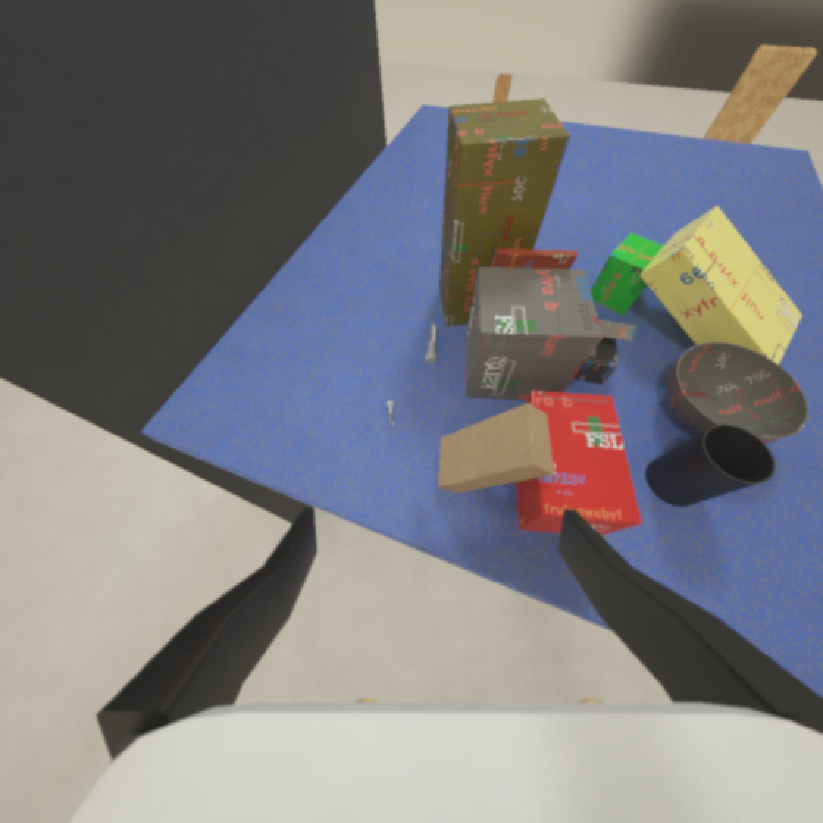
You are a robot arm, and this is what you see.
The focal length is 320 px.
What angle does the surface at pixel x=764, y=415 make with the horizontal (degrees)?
55°

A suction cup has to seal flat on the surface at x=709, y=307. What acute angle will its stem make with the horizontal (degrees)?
0°

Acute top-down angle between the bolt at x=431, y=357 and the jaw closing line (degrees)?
85°

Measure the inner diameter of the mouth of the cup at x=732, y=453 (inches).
2.0in

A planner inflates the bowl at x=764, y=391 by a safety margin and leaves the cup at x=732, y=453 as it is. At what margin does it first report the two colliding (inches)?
0.8in

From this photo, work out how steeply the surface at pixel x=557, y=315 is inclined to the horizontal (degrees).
0°

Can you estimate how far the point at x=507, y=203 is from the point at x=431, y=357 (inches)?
7.2in

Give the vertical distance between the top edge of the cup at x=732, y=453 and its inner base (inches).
3.1in

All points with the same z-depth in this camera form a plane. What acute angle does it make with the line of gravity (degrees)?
61°

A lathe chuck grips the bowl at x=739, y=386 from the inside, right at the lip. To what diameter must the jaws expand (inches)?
4.6in

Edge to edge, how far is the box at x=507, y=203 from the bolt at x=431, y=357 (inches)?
0.6in

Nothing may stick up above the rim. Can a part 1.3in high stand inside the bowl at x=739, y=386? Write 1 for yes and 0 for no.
1

